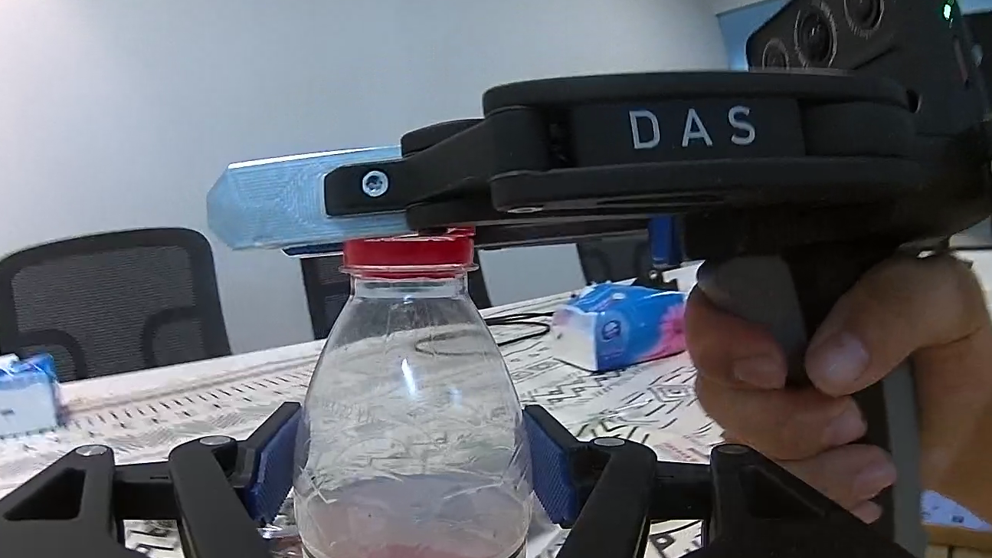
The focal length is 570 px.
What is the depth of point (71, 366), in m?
0.917
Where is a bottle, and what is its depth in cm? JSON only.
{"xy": [410, 474], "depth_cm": 11.0}
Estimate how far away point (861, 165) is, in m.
0.076
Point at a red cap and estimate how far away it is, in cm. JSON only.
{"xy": [423, 256], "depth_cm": 12.4}
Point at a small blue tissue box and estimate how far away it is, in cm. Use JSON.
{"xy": [19, 398], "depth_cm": 53.9}
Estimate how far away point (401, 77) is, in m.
2.048
